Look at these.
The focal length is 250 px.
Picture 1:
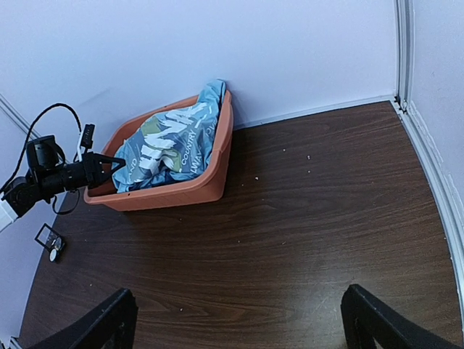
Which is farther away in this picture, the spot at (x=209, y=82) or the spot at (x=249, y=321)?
spot at (x=209, y=82)
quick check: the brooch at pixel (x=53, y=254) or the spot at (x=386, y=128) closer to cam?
spot at (x=386, y=128)
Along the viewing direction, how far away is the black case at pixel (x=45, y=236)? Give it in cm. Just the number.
62.8
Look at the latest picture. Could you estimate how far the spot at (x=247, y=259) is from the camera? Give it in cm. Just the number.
39.8
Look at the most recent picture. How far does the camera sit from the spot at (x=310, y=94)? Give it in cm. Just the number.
54.4
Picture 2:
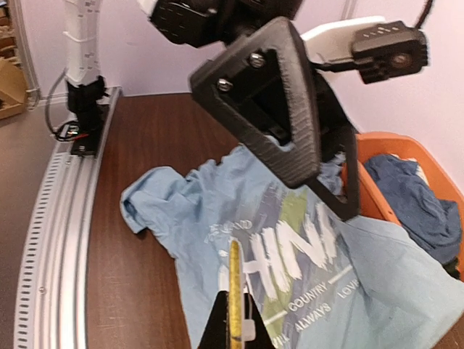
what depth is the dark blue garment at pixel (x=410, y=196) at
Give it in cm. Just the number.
39.8
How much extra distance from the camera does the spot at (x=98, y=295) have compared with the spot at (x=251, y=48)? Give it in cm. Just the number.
17.7
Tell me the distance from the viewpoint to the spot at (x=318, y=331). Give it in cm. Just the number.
29.0
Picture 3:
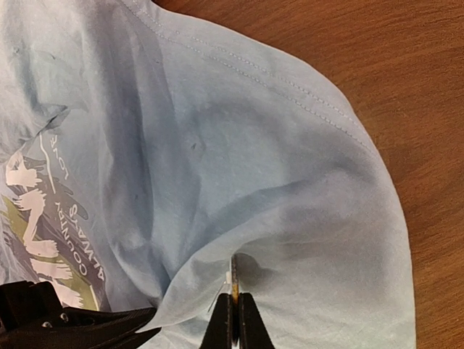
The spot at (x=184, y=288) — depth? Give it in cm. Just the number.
11.2
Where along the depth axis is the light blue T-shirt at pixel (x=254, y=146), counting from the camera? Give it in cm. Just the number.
11.9
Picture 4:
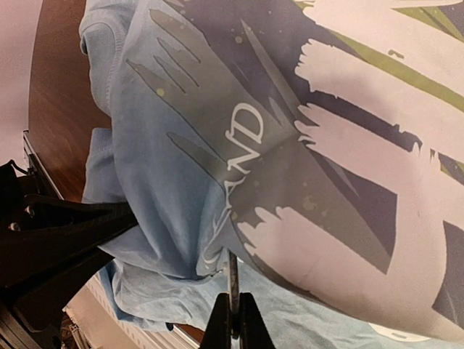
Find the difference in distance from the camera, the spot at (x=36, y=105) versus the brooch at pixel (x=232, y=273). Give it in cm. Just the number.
24.5
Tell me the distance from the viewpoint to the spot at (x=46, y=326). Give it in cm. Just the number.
7.1
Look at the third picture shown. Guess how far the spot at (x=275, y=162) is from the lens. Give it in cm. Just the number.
11.5
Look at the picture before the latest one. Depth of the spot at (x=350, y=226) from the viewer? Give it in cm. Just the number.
10.1
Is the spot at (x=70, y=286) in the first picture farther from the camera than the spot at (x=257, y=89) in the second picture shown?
Yes
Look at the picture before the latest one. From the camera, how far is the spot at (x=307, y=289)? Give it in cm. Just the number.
11.1
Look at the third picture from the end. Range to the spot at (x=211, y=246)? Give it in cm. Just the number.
36.7
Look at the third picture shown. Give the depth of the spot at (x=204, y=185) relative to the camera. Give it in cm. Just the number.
13.0
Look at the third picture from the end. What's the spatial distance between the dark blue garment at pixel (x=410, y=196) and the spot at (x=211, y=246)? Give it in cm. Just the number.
38.7
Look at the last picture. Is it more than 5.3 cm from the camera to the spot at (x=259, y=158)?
Yes
